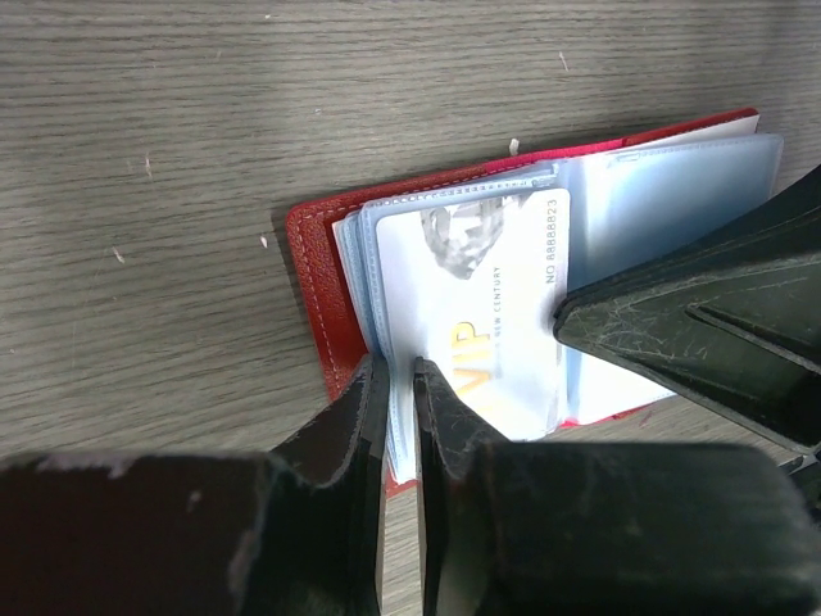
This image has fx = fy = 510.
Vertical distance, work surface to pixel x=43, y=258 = 0.000 m.
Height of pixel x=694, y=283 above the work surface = 0.047 m.
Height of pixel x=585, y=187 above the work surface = 0.015 m.
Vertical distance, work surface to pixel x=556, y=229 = 0.017 m.
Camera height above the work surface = 0.137 m.
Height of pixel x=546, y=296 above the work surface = 0.017 m.
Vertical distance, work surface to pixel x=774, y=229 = 0.052 m.
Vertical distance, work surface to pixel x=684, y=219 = 0.021 m.
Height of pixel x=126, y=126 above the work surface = 0.000 m.
